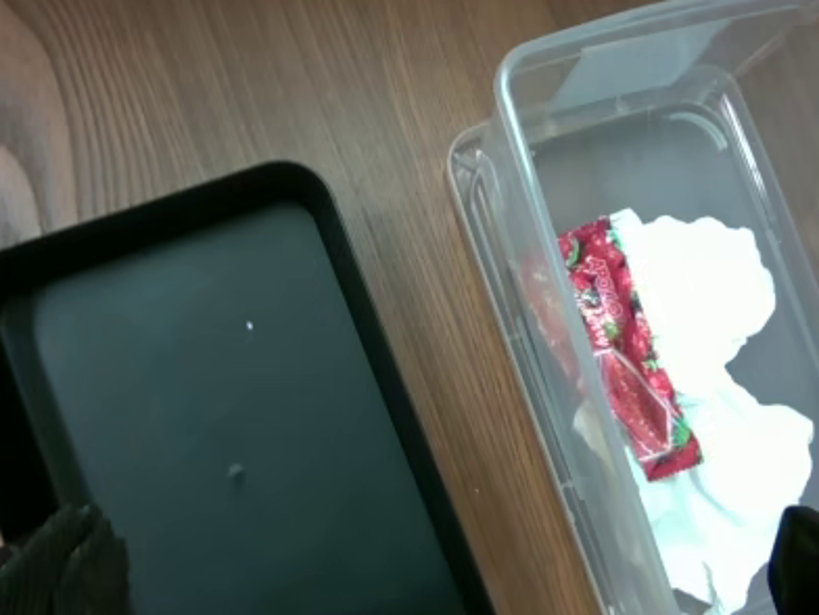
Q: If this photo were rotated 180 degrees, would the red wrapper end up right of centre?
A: no
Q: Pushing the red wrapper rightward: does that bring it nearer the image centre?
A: no
